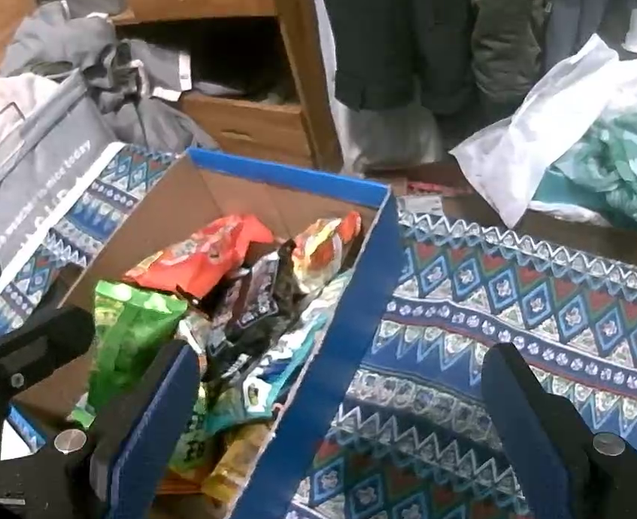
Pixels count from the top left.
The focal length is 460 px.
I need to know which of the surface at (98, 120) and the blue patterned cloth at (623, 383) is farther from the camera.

The surface at (98, 120).

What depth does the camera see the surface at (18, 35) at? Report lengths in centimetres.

76.9 cm.

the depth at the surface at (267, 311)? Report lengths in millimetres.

313 mm.

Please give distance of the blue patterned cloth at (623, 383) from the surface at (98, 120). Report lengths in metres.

0.776 m.

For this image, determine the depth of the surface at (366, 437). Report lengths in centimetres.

34.4 cm.

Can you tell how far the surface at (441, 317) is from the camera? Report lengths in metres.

0.382 m.

